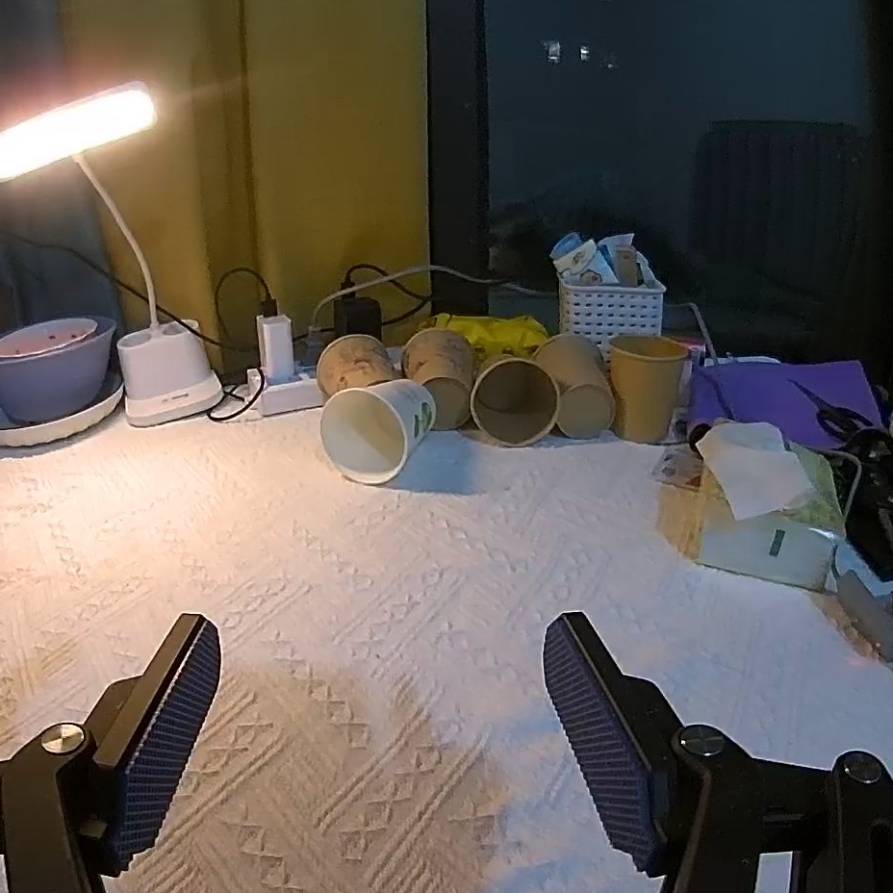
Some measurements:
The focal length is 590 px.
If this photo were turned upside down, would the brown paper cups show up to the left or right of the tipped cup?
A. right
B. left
B.

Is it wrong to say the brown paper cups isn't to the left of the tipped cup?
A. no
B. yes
A.

